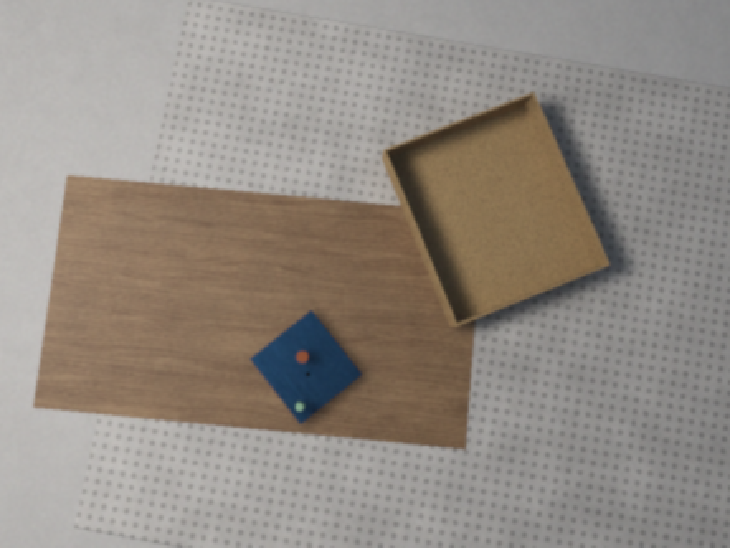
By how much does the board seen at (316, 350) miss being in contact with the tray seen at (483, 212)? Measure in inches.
5
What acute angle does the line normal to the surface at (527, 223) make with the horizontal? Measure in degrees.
90
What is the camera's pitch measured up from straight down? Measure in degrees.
5
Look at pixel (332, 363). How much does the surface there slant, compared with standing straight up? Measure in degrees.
90
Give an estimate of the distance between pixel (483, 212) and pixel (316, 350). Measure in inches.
11
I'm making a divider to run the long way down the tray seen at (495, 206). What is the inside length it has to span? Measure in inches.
9
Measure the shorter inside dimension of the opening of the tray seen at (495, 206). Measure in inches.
8
